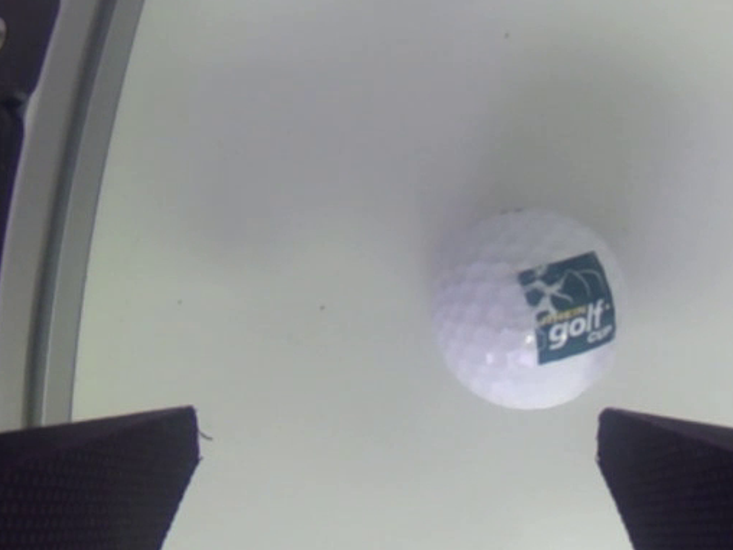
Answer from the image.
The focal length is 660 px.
Query: What would you say the width of the white golf ball at (524, 299) is, in mm? Return JSON.
Result: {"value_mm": 36}
Query: What's the range from the camera to the white golf ball at (524, 299), in mm? Return JSON.
Result: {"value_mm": 123}
